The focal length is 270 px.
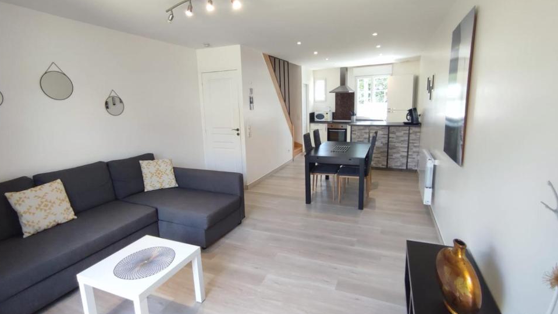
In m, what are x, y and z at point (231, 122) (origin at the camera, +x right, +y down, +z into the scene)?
(-0.81, -0.59, 4.64)

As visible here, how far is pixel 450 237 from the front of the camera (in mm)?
2431

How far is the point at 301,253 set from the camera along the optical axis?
274cm

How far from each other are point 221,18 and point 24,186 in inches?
98.5

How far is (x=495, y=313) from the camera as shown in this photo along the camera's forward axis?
125 cm

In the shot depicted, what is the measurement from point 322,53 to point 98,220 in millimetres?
4561

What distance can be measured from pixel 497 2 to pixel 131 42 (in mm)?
3818

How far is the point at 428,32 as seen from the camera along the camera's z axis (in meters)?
3.82

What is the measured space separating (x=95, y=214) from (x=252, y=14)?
2.61 metres

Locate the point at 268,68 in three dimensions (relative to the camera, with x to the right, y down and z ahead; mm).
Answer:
(-207, -1762, 5331)

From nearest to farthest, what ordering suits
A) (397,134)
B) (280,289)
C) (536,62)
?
(536,62) < (280,289) < (397,134)

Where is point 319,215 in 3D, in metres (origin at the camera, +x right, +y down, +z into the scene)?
(0.54, 0.79, 3.64)

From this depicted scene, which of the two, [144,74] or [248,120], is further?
[248,120]

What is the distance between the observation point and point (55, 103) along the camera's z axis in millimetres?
2816

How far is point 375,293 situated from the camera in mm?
2144

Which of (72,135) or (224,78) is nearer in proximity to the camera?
(72,135)

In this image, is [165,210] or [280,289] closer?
[280,289]

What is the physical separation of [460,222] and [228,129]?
11.8ft

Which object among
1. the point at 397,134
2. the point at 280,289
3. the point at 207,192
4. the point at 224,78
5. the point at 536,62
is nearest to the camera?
the point at 536,62

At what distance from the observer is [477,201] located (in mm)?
1673

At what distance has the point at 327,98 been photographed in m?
8.33

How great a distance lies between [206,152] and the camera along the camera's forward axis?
4964 mm

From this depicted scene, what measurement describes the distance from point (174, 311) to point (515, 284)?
2094mm
